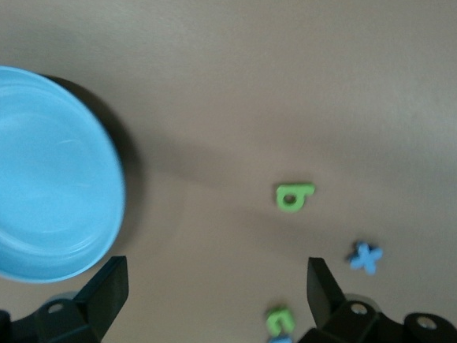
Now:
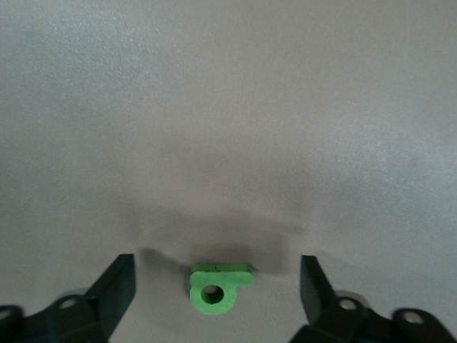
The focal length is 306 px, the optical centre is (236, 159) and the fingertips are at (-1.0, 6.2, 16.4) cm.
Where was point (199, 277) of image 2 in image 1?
[282, 190]
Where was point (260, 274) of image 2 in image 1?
[319, 188]
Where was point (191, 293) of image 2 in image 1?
[277, 199]
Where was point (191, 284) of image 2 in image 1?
[277, 194]
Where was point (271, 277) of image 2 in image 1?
[326, 190]
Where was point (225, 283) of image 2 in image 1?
[297, 193]
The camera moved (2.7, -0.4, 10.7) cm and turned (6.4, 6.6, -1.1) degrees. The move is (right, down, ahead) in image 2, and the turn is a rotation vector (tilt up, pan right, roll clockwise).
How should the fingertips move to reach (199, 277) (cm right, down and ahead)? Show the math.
In image 1: (282, 190)
Lens distortion: small
Without the rotation = (282, 190) rotated by (-6.4, -6.6, 1.1) degrees = (246, 225)
Parallax in y = 225 - 277 = -52 px
Pixels from centre = 225 - 159 = 66 px
Depth = (focal length × move down - pixels from centre × move ahead) / parallax = (306 × (-0.4) - 66 × 10.7) / (-52) = (-122.4 - 706.2) / (-52) = -828.6 / (-52) = 15.9 cm
Right of the camera = (x - centre x) × depth / focal length = (199 - 236) × 15.9 / 306 = -1.9 cm
Down from the camera = (y - centre y) × depth / focal length = (277 - 159) × 15.9 / 306 = 6.1 cm
From the fingertips = (right, down, depth) - fingertips = (-1.9, 6.1, 15.9) - (-1.0, 6.2, 16.4) = (-0.9, -0.1, -0.5) cm
Would the fingertips close on that exact spot? yes
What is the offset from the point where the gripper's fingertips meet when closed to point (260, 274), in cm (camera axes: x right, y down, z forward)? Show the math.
In image 1: (319, 188)
Lens distortion: small
Without the rotation = (319, 188) rotated by (-6.4, -6.6, 1.1) degrees = (282, 223)
Parallax in y = 223 - 274 = -51 px
Pixels from centre = 223 - 159 = 64 px
Depth = (focal length × move down - pixels from centre × move ahead) / parallax = (306 × (-0.4) - 64 × 10.7) / (-51) = (-122.4 - 684.8) / (-51) = -807.2 / (-51) = 15.8 cm
Right of the camera = (x - centre x) × depth / focal length = (260 - 236) × 15.8 / 306 = 1.2 cm
Down from the camera = (y - centre y) × depth / focal length = (274 - 159) × 15.8 / 306 = 5.9 cm
From the fingertips = (right, down, depth) - fingertips = (1.2, 5.9, 15.8) - (-1.0, 6.2, 16.4) = (2.2, -0.3, -0.6) cm
Would the fingertips close on that exact spot? maybe
